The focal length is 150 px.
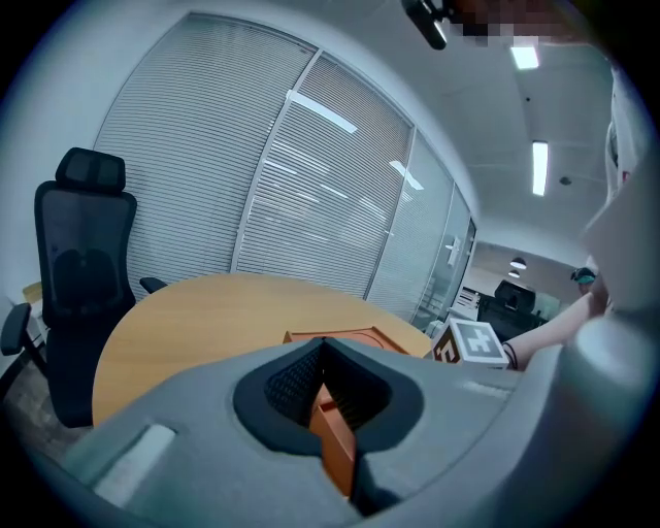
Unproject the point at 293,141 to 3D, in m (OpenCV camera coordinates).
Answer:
(-0.211, -0.719, 0.782)

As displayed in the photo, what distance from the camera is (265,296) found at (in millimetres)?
562

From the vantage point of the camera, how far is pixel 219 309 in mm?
374

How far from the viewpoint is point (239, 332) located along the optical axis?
12.77 inches

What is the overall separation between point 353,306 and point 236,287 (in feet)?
1.748

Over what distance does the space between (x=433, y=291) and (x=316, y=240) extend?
7.223 feet

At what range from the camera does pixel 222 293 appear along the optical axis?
0.464 metres

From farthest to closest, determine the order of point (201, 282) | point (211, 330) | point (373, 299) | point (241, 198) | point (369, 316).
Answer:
point (373, 299) > point (241, 198) > point (369, 316) > point (201, 282) > point (211, 330)

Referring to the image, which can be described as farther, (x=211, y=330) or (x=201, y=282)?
(x=201, y=282)

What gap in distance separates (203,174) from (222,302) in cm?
70.6

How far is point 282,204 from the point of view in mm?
866

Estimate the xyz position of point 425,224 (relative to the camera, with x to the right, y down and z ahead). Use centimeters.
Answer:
(112.0, -43.8, 161.1)

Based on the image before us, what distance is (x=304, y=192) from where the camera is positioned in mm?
907

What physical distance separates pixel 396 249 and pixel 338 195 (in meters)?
0.806

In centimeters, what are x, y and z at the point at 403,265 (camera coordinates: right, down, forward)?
(80.7, 3.8, 158.0)

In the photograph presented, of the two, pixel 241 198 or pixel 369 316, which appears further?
pixel 241 198

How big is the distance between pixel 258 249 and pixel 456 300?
4.114m

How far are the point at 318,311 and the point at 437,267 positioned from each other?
7.295 feet

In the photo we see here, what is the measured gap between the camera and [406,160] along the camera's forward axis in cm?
123.3

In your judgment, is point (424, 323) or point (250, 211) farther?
point (424, 323)

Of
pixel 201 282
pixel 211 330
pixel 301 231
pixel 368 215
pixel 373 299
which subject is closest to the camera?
pixel 211 330

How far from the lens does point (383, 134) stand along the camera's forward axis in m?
1.045

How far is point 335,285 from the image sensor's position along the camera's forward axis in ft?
3.969
